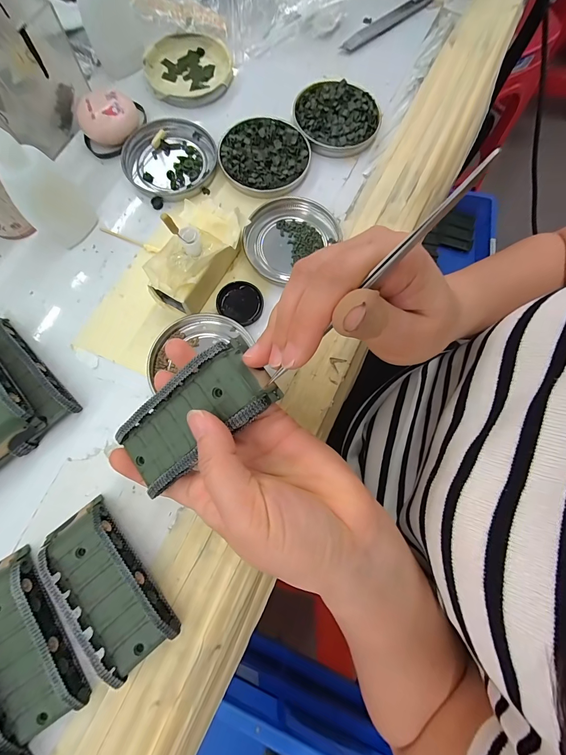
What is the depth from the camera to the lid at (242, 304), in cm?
25.6
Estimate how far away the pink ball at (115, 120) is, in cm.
28.1
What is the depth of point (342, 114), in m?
0.290
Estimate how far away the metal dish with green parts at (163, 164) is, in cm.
28.3
